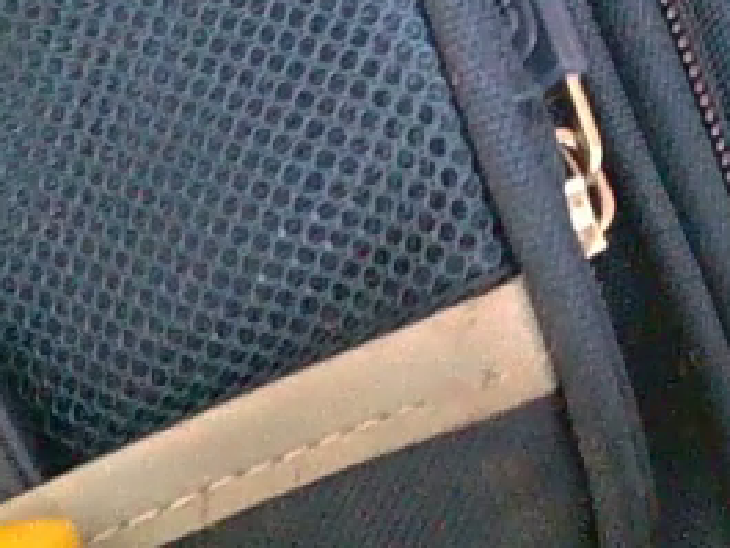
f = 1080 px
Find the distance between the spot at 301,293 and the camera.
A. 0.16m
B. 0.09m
B. 0.09m

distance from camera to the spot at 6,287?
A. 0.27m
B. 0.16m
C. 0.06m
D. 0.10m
D. 0.10m

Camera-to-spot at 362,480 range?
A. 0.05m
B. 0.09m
B. 0.09m

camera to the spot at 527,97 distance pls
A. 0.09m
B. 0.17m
A. 0.09m

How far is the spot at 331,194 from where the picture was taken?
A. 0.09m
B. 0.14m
A. 0.09m

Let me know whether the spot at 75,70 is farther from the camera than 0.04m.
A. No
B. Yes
B. Yes

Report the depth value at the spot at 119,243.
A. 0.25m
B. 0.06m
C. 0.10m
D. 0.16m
C. 0.10m

